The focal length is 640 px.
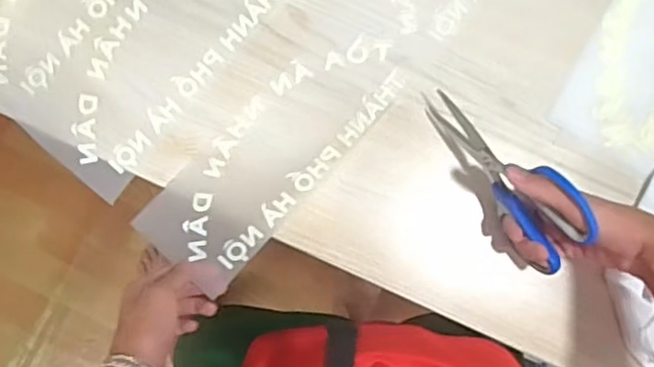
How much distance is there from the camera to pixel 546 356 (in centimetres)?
59.3

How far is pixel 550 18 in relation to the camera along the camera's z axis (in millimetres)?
615

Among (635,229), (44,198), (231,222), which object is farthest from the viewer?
(44,198)

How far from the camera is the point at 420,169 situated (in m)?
0.605

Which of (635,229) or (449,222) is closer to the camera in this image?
(635,229)

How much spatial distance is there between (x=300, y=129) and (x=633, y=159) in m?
0.317

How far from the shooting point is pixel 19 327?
1379mm

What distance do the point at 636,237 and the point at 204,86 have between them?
40.0 centimetres

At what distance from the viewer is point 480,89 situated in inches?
24.12

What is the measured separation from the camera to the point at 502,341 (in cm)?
59.5

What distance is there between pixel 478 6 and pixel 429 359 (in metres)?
0.335

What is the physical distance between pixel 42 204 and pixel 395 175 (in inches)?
40.11

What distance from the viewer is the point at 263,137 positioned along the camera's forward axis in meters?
0.607

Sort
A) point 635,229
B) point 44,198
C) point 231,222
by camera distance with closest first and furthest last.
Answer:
point 635,229 < point 231,222 < point 44,198

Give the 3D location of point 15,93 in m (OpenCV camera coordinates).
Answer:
(-0.300, -0.087, 0.611)

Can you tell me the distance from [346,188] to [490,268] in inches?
6.17

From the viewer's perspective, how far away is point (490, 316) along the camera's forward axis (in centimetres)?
59.9

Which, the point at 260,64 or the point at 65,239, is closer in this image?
the point at 260,64

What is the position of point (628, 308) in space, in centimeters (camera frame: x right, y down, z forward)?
(28.2, 11.7, 59.4)

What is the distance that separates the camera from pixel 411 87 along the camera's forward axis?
0.611 meters

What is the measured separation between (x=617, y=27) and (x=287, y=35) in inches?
12.62

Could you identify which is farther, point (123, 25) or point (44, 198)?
point (44, 198)

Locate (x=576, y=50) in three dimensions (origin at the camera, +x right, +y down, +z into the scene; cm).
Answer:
(24.2, -12.9, 61.5)
